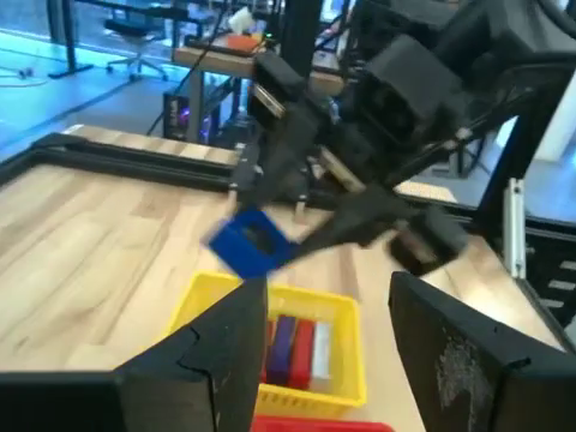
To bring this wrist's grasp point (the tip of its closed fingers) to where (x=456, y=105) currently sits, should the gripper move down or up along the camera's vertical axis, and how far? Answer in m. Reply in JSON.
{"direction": "up", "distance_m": 0.080}

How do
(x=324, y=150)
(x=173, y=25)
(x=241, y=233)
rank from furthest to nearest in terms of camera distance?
(x=173, y=25), (x=324, y=150), (x=241, y=233)

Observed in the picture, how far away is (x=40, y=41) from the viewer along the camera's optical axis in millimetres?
4567

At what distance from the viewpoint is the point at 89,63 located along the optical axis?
4.593 meters

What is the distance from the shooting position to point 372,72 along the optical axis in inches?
8.48

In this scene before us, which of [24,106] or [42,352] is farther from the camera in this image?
[24,106]

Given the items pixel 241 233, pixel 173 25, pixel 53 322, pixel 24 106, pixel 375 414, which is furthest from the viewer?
pixel 173 25

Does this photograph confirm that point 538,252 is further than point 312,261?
Yes

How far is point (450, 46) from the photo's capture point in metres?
0.245

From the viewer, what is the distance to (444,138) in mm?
218

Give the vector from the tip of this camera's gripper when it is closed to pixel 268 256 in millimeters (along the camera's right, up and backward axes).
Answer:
(-24, -3, -114)

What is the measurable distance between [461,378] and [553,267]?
724 mm

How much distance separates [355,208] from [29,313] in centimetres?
31.9

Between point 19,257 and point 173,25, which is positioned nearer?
point 19,257

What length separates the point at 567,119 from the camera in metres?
3.748

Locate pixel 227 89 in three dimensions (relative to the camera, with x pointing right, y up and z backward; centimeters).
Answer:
(-43.6, 91.4, -282.4)

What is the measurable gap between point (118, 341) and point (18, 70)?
4685 mm

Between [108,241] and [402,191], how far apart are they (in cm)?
50.1

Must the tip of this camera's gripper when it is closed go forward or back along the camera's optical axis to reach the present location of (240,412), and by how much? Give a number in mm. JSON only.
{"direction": "back", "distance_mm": 36}

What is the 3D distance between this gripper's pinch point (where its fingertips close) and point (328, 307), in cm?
26.2

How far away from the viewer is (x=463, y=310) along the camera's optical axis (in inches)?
3.10

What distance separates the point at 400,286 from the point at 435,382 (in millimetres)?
25

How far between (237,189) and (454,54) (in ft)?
1.343

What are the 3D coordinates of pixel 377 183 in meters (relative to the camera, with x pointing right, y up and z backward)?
(0.057, 0.021, -0.247)

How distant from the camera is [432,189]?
76.9 cm

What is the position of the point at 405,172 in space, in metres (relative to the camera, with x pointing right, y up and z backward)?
(0.078, 0.029, -0.255)

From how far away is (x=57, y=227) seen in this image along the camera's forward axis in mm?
479
